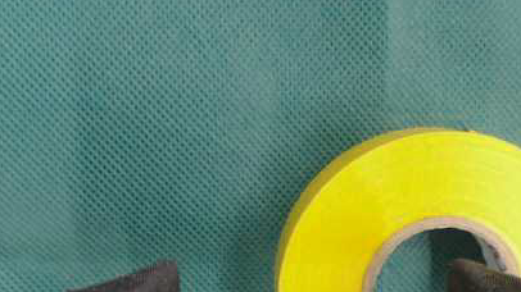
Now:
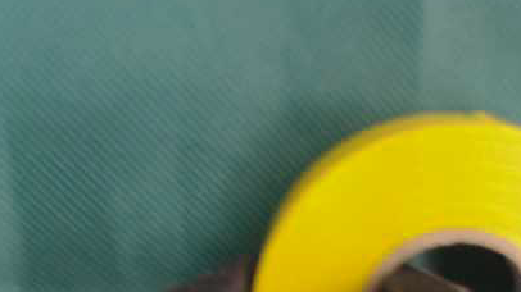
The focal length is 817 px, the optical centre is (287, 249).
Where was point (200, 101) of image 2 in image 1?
[206, 104]
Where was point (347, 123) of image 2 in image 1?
[327, 121]
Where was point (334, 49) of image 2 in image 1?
[315, 60]
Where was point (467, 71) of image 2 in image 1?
[425, 77]
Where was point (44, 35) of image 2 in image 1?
[78, 51]
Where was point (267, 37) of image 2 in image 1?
[261, 51]
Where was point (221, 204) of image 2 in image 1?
[224, 190]
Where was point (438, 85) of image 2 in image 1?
[401, 89]
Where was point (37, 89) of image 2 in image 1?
[72, 95]
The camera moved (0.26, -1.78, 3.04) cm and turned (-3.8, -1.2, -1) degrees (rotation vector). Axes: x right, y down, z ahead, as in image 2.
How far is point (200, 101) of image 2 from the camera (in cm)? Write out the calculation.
Same point in image 1: (206, 104)
Lens distortion: small
With the camera's turn undone = (206, 104) rotated by (3.8, 1.2, 1) degrees = (225, 46)
Shift in y = 46 - 101 = -55 px
Pixels from centre = 46 - 249 = -203 px
Depth = (focal length × move down - pixels from centre × move ahead) / shift = (817 × (-1.78) - (-203) × 3.04) / (-55) = (-1454.26 - (-617.12)) / (-55) = -837.14 / (-55) = 15.2 cm
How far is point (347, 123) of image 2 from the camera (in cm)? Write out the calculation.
Same point in image 1: (327, 121)
Lens distortion: small
With the camera's turn undone = (327, 121) rotated by (3.8, 1.2, 1) degrees = (348, 65)
Shift in y = 65 - 123 = -58 px
Pixels from centre = 65 - 249 = -184 px
Depth = (focal length × move down - pixels from centre × move ahead) / shift = (817 × (-1.78) - (-184) × 3.04) / (-58) = (-1454.26 - (-559.36)) / (-58) = -894.9 / (-58) = 15.4 cm
